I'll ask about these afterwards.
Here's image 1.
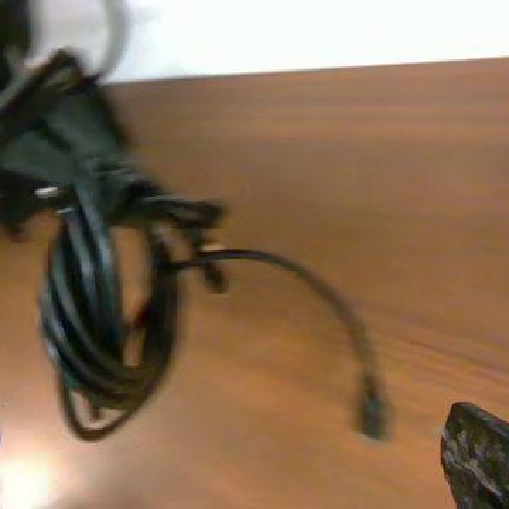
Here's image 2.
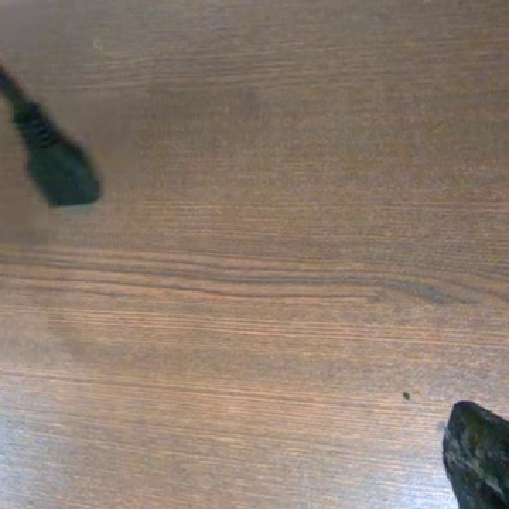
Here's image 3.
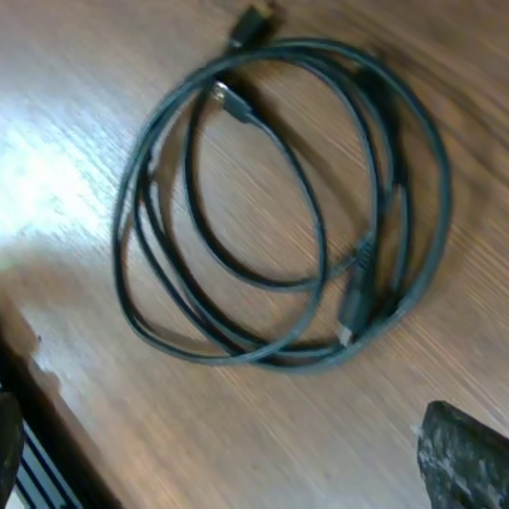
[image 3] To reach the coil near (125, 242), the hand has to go left.
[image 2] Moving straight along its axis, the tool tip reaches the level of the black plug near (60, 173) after 0.312 m.
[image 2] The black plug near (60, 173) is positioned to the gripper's left.
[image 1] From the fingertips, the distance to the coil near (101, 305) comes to 0.087 m.
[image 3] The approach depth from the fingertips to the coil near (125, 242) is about 0.221 m.
